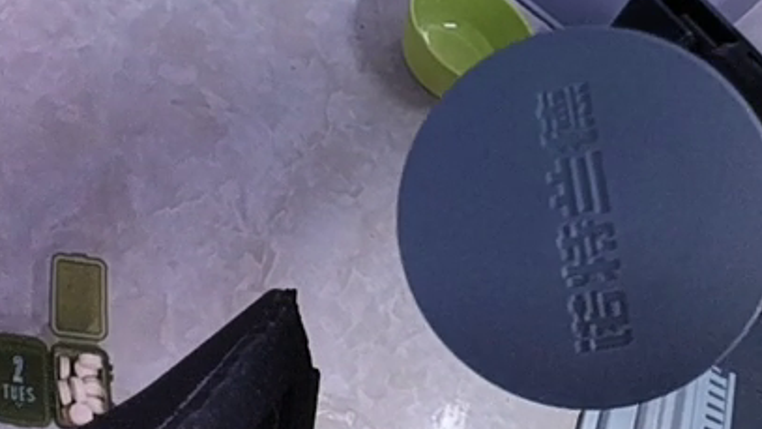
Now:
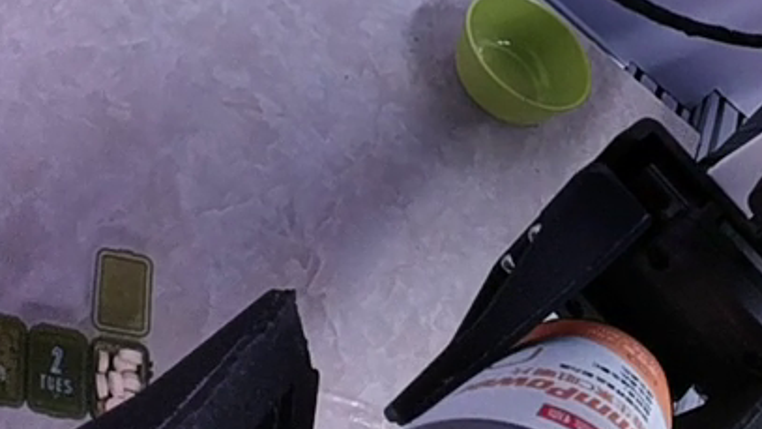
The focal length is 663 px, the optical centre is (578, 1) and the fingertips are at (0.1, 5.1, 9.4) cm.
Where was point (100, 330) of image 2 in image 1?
[58, 336]
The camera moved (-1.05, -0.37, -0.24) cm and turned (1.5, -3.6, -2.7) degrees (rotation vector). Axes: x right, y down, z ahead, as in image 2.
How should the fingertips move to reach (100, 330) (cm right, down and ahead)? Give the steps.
Match in image 1: (58, 336)
Lens distortion: too large to triangulate
Estimated depth ~ 21.6 cm
Right of the camera ~ -21.4 cm
Down from the camera ~ 14.7 cm
From the fingertips = (right, down, depth) - fingertips = (-21.4, 14.7, 21.6) - (0.1, 5.1, 9.4) = (-21.5, 9.6, 12.2) cm
If I closed now, would that point be between the fingertips? no
